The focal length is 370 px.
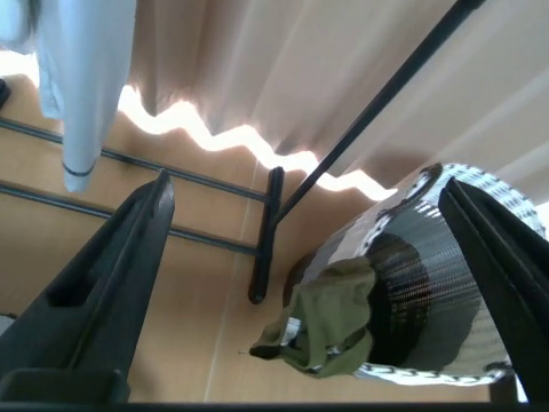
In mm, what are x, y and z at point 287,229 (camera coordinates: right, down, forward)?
(36, 64, 1004)

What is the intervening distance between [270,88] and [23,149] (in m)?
0.573

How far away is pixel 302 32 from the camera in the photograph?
28.99 inches

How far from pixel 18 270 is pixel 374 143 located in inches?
35.01

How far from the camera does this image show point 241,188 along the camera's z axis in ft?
3.224

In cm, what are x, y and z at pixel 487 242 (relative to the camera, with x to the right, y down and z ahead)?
(8.8, 1.5, 15.1)

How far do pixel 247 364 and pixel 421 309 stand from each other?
1.385 ft

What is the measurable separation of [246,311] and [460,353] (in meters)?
0.466

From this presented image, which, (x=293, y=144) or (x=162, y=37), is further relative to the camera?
(x=293, y=144)

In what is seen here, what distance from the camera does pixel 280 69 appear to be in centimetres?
83.2

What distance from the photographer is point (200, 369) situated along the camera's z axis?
0.817m

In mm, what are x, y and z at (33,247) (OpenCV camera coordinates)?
(-503, 88, 781)

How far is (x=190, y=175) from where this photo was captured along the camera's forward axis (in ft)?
3.083

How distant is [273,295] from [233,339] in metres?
0.143

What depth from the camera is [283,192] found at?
1.029m

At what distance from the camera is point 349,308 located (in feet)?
1.602

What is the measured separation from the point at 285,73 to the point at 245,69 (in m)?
0.091

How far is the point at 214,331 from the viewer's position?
0.854 meters

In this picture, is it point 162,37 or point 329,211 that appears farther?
point 329,211

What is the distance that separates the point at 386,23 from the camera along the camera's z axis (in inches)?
27.83
